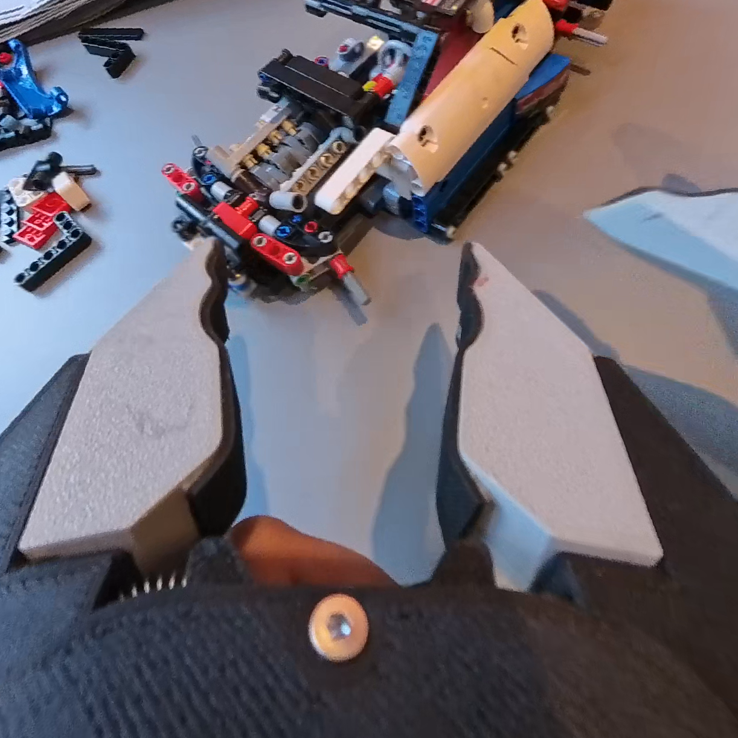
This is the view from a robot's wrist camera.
In this photo, of pixel 38,174 and the half-built lego car located at 398,111, the one closer to the camera is the half-built lego car located at 398,111.
Of pixel 328,552 and pixel 64,10, the one sitting further away is pixel 64,10.
Of pixel 506,385 and pixel 129,270, the one sitting further away is pixel 129,270.
From where the picture was taken, pixel 464,514 is about 0.077 m away.
The camera depth at pixel 148,394 is 0.082 m.
Taking depth into account, the half-built lego car located at 398,111 and pixel 464,514 are 0.148 m apart.
